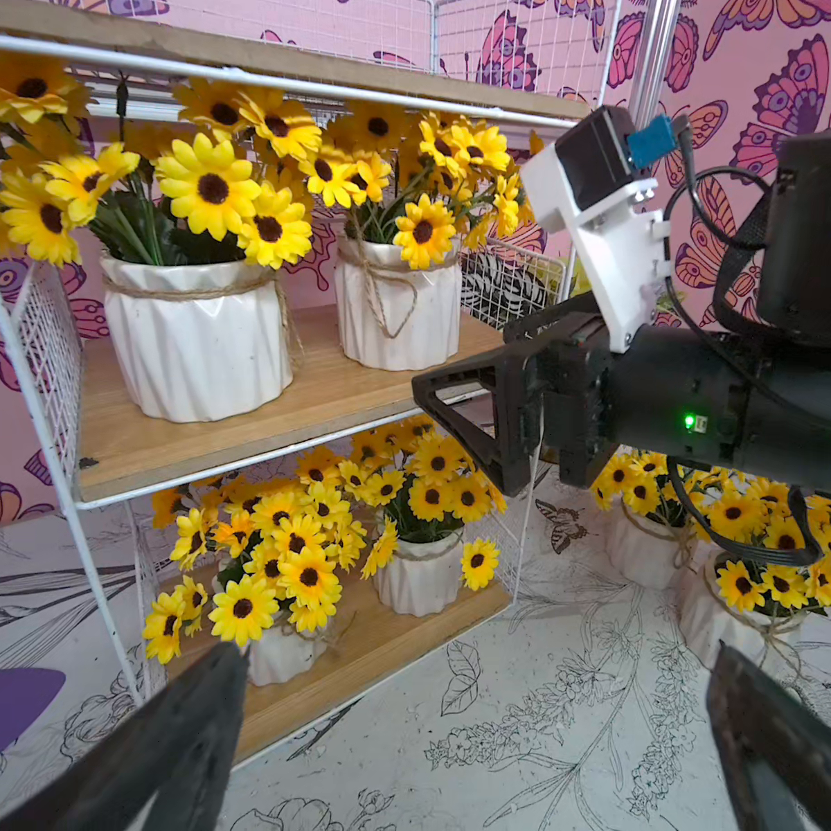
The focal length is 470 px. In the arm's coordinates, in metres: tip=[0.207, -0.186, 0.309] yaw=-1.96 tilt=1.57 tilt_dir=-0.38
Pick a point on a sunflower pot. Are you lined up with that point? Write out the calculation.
Sunflower pot: at (201, 353)
Where the gripper would land if lowered straight down: below the picture
Offset right in the picture ≈ -0.142 m
Offset up in the picture ≈ 0.164 m
Picture right, in the arm's axes = (cos(yaw), sin(yaw)) = (cos(-1.96), sin(-1.96)) = (-0.379, -0.925)
Picture up, in the arm's axes = (-sin(yaw), cos(yaw)) = (0.925, -0.379)
Move = offset right × picture right + offset up × picture up = -0.142 × (-0.379, -0.925) + 0.164 × (0.925, -0.379) = (0.206, 0.069) m
New position = tip + move = (0.207, -0.186) + (0.206, 0.069) = (0.413, -0.117) m
Length of the move = √(0.206² + 0.069²) = 0.217 m
Lined up (within 0.02 m)? 0.217 ≥ 0.02, so no
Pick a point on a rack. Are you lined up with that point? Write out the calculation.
Rack: at (113, 454)
Where the gripper would land if lowered straight down: below the picture
Offset right in the picture ≈ -0.177 m
Offset up in the picture ≈ 0.134 m
Picture right, in the arm's axes = (cos(yaw), sin(yaw)) = (cos(-1.96), sin(-1.96)) = (-0.379, -0.925)
Picture up, in the arm's axes = (-sin(yaw), cos(yaw)) = (0.925, -0.379)
Move = offset right × picture right + offset up × picture up = -0.177 × (-0.379, -0.925) + 0.134 × (0.925, -0.379) = (0.191, 0.113) m
New position = tip + move = (0.207, -0.186) + (0.191, 0.113) = (0.398, -0.073) m
Length of the move = √(0.191² + 0.113²) = 0.222 m
Lined up (within 0.02 m)? 0.222 ≥ 0.02, so no
